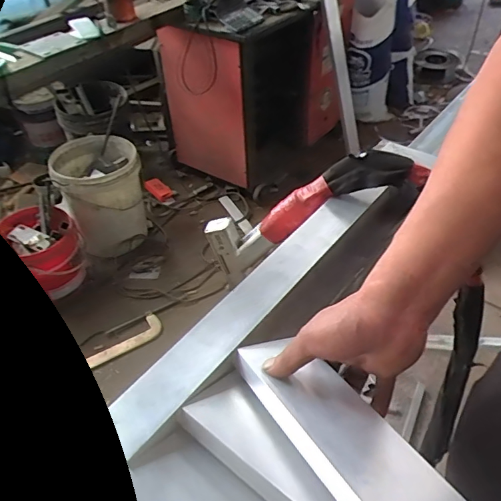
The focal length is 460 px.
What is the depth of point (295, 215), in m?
0.615
